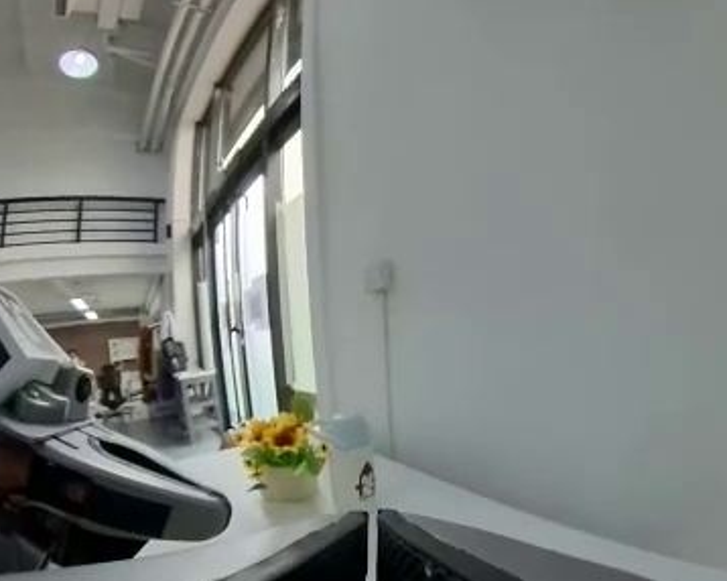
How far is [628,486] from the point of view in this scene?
1.205 ft

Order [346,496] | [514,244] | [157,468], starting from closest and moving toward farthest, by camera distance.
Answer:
1. [157,468]
2. [346,496]
3. [514,244]

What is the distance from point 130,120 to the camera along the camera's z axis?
4.18 m

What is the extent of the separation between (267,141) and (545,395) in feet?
7.56

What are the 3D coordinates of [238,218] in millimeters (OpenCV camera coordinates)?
(-1143, -694, 2791)

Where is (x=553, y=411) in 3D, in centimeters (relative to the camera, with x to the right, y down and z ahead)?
(37.2, 22.0, 50.5)

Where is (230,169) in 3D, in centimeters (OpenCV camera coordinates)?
(-119.7, -113.8, 271.4)

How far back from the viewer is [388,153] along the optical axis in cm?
90.1

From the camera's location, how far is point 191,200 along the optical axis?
4180 millimetres

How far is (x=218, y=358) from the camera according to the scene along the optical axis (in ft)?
10.73

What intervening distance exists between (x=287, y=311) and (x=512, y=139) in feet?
5.62

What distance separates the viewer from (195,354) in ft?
12.96

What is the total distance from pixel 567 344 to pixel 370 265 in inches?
22.78

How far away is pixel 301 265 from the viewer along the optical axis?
76.08 inches

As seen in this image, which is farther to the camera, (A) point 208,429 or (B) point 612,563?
(A) point 208,429

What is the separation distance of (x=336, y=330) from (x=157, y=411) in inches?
148.92

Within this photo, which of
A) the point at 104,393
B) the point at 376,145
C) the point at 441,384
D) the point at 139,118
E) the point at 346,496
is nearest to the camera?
the point at 346,496

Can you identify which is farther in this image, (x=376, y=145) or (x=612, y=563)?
(x=376, y=145)

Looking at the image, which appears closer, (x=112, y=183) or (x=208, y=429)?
(x=208, y=429)

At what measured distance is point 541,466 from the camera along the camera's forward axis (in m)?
0.50

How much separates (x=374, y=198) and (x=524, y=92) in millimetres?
494

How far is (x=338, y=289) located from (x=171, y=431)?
3654 millimetres

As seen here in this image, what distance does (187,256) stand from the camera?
408.1 centimetres
